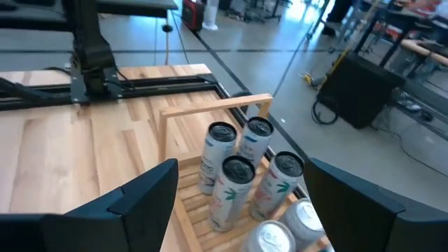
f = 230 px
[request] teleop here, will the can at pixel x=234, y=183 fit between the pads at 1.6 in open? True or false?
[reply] false
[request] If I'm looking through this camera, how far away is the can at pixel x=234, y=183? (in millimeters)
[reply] The depth is 333 mm.
